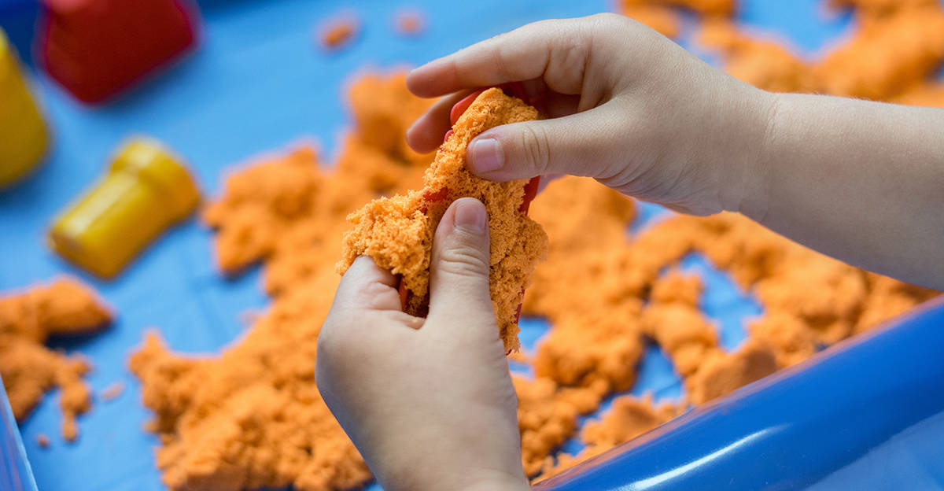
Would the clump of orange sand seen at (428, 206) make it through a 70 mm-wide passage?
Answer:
Yes
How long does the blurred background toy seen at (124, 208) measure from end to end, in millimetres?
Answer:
62 mm
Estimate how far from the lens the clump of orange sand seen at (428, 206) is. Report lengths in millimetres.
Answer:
265 mm
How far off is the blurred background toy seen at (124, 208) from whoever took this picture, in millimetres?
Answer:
399 mm
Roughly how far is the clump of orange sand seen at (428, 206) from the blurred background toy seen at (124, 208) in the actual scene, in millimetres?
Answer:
187 mm
